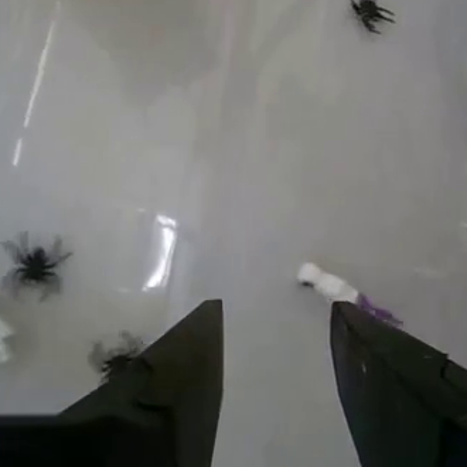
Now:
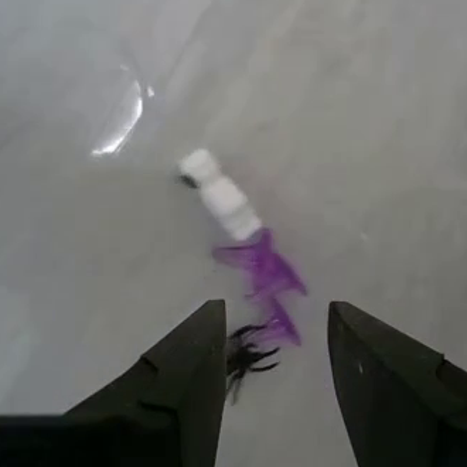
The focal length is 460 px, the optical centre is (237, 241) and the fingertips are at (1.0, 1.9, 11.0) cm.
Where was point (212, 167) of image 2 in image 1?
[318, 271]
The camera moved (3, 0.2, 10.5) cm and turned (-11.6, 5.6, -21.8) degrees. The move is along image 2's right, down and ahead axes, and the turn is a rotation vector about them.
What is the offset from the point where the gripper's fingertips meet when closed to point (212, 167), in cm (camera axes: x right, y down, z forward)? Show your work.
Same point in image 1: (318, 271)
Lens distortion: small
Without the rotation = (318, 271) rotated by (11.6, -5.6, 21.8) degrees = (274, 199)
Disparity in x = 274 - 212 = 62 px
Pixels from centre = 274 - 237 = 37 px
Depth = (focal length * move right - pixels from centre * move ahead) / disparity = (460 * 3 - 37 * 10.5) / 62 = (1380 - 388.5) / 62 = 991.5 / 62 = 16.0 cm
Right of the camera = (x - centre x) * depth / focal length = (212 - 237) * 16.0 / 460 = -0.9 cm
Down from the camera = (y - centre y) * depth / focal length = (167 - 241) * 16.0 / 460 = -2.6 cm
Offset = (right, down, depth) - fingertips = (-0.9, -2.6, 16.0) - (1.0, 1.9, 11.0) = (-1.9, -4.5, 5.0) cm
Is that point where the fingertips would close? no
